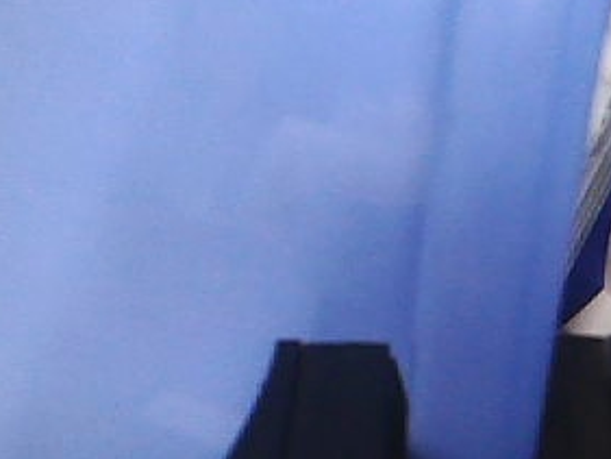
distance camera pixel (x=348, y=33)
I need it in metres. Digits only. 0.163
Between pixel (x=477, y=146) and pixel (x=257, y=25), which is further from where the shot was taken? pixel (x=257, y=25)
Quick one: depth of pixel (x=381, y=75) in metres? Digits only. 0.160
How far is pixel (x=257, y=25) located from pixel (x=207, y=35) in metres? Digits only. 0.010
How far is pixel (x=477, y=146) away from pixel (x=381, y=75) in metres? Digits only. 0.062
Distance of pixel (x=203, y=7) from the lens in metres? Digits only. 0.178
